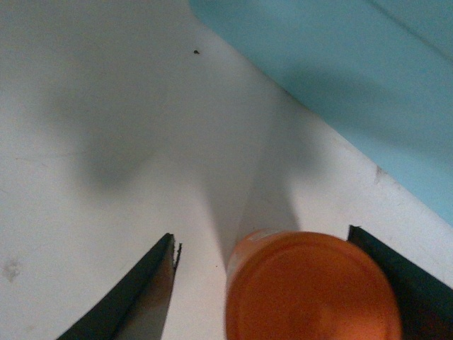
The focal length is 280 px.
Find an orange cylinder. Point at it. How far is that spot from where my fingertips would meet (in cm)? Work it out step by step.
Where the fingertips would meet: pixel (249, 236), depth ~ 10.0 cm
Orange cylinder: pixel (311, 290), depth ~ 7.3 cm
Ahead = object depth - fingertip depth = 7.3 - 10.0 = -2.7 cm
Right of the fingertips ~ 1.4 cm
Down from the fingertips ~ 0.8 cm
Straight-line distance = sqrt(ahead**2 + right**2 + down**2) = sqrt((-2.7)**2 + 1.4**2 + 0.8**2) = 3.1 cm
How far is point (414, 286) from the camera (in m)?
0.069
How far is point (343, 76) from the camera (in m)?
0.118
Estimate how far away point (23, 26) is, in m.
0.164
